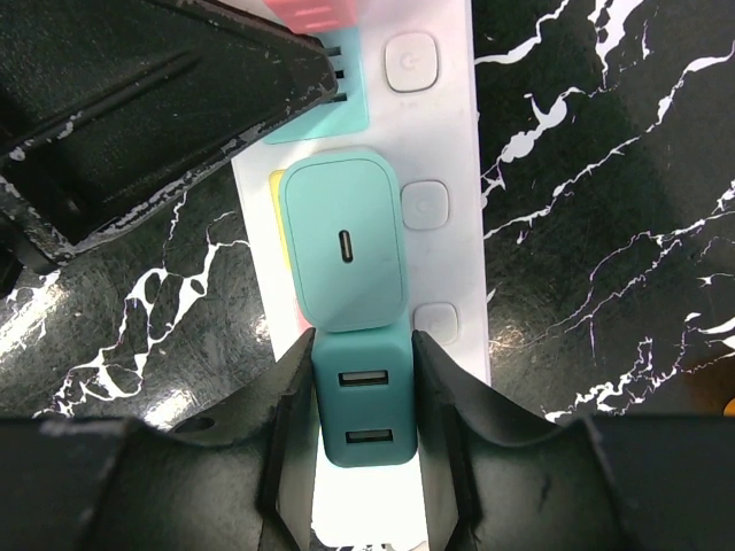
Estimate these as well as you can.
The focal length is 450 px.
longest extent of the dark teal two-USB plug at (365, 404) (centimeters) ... 8.2
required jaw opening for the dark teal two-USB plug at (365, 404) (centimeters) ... 2.6
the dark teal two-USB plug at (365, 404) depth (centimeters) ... 11.7
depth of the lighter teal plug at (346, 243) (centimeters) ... 11.0
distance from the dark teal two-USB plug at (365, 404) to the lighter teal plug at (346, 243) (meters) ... 0.042
